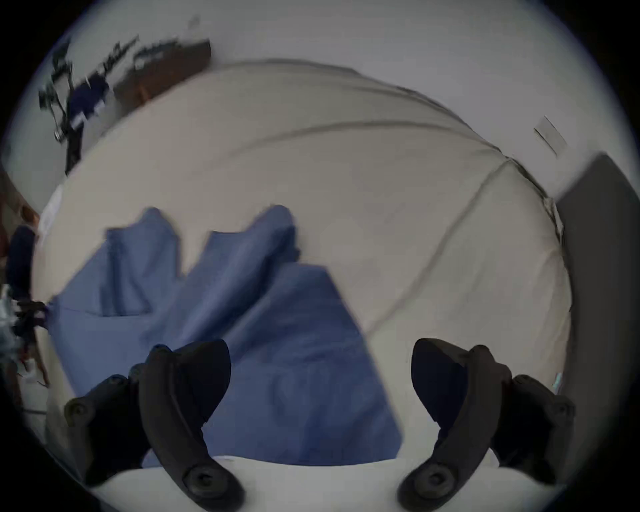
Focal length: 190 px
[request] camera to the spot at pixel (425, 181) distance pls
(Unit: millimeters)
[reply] 250 millimetres
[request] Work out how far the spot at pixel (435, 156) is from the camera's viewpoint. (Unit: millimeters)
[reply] 287 millimetres
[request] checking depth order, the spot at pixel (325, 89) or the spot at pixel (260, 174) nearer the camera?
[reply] the spot at pixel (260, 174)
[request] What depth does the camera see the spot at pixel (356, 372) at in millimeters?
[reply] 141 millimetres
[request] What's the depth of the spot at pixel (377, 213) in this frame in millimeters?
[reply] 213 millimetres
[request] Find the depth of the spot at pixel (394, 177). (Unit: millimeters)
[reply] 242 millimetres
